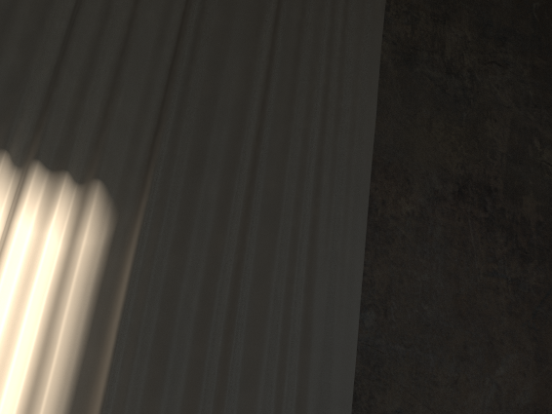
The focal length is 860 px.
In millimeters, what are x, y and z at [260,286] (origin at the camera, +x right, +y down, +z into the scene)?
(-100, 532, 5673)

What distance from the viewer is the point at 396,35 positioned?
761cm

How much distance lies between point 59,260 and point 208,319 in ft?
3.19

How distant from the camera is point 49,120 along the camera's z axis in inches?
221

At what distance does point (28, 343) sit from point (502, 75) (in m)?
5.05

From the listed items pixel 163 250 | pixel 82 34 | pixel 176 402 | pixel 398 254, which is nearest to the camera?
pixel 176 402

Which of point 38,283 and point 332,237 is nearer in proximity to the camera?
point 38,283

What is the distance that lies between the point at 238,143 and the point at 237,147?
0.03 metres

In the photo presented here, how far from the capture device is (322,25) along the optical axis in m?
7.01

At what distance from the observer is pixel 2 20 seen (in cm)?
588

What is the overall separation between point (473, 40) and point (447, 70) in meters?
0.57

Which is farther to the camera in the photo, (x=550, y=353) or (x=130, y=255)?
(x=550, y=353)

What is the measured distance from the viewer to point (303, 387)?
541 centimetres

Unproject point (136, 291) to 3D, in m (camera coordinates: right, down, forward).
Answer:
(-0.87, 0.53, 5.33)

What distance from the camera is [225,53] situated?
649cm

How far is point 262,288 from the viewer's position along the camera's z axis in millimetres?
5664

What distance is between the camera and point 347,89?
6.83m

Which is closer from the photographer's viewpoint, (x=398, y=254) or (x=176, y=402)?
(x=176, y=402)

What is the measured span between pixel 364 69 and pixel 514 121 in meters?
1.62

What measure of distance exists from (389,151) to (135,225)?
237 centimetres

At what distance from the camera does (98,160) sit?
562 cm

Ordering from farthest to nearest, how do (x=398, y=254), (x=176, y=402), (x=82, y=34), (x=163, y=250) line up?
(x=398, y=254), (x=82, y=34), (x=163, y=250), (x=176, y=402)

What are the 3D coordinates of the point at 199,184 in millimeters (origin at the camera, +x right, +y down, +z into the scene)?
(-514, -147, 5843)
